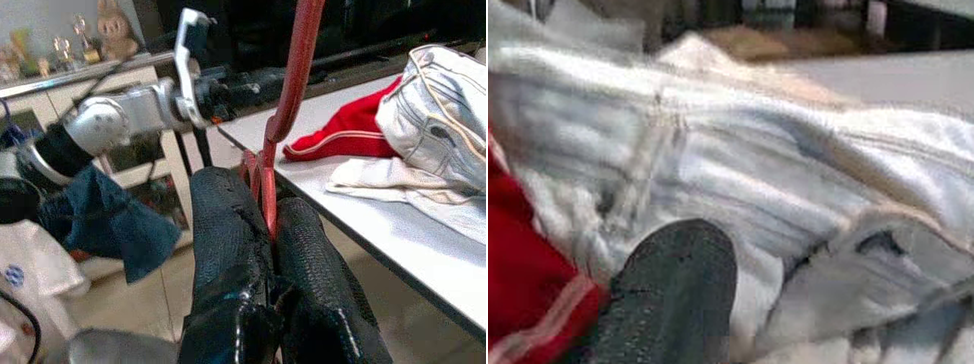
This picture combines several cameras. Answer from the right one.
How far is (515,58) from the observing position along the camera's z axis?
0.963 feet

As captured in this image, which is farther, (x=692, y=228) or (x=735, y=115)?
(x=735, y=115)

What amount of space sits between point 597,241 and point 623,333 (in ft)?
0.645

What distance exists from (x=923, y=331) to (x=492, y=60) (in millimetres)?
242

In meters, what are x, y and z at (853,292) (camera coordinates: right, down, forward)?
(0.053, 0.049, 0.287)

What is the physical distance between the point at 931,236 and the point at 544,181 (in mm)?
165

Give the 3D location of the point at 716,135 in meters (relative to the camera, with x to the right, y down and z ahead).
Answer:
(-0.005, -0.018, 0.267)

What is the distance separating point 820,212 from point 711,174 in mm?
45

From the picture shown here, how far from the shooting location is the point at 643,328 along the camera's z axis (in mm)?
71

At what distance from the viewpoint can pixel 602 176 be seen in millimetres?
272

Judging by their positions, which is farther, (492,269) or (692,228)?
(492,269)

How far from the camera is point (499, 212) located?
0.355 meters

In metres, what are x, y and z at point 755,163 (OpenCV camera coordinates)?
(0.010, -0.007, 0.265)

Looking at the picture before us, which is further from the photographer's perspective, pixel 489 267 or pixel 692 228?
pixel 489 267

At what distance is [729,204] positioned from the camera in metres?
0.260

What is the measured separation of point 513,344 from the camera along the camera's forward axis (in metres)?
0.289

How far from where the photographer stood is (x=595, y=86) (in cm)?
28.5

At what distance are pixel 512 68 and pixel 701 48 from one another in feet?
0.691

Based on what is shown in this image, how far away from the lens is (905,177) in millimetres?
286

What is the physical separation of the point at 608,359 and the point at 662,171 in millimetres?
197

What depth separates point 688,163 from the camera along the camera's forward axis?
0.857ft
